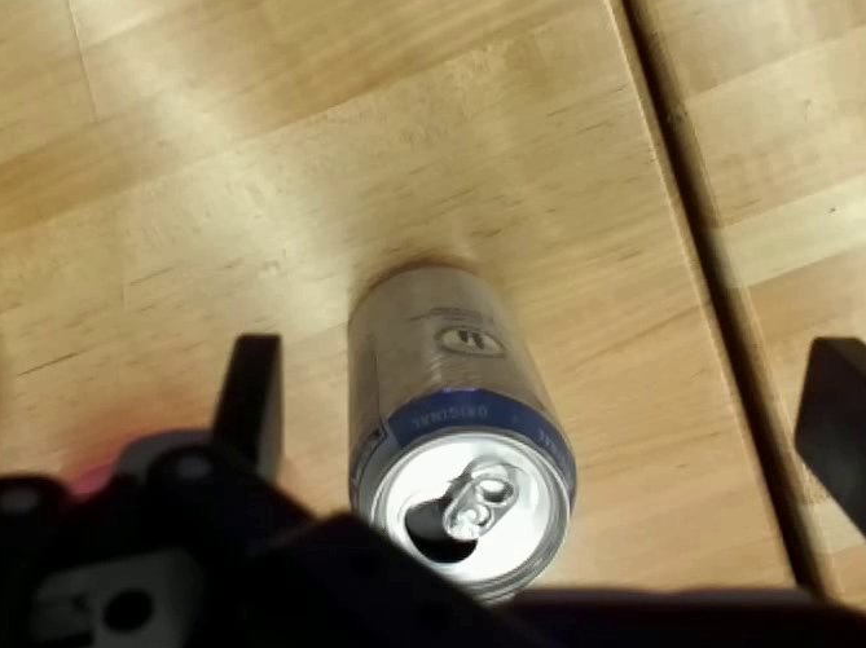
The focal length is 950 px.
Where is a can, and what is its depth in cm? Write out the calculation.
Location: (464, 463)
Edges: (350, 432), (562, 432)
Apparent size = 562 − 350 = 212 px
True size ≈ 6.1 cm
Depth = focal length × true size / apparent size = 950 × 6.1 / 212 = 27.3 cm
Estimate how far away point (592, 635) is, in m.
0.089
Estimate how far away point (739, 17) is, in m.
0.337
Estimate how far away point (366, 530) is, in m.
0.095
